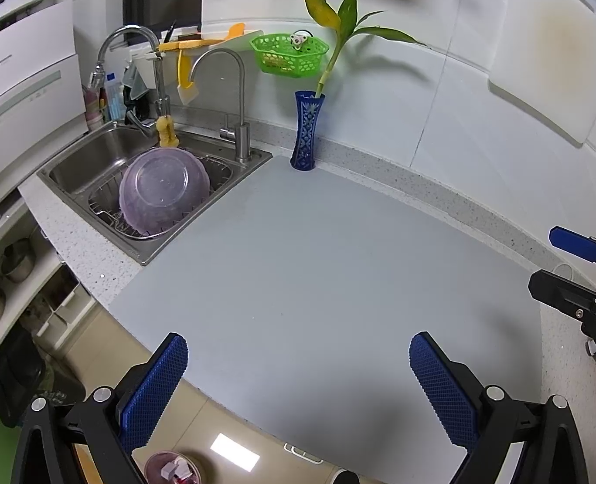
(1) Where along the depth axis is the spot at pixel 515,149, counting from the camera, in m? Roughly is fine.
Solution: About 0.38 meters
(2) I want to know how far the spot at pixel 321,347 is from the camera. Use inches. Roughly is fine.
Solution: About 13 inches
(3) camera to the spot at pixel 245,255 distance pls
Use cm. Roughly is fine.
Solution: About 41 centimeters
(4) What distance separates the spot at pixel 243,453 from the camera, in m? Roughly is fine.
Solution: About 0.79 meters
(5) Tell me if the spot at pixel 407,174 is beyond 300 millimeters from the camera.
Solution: Yes
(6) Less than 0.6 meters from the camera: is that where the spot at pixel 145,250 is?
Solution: Yes
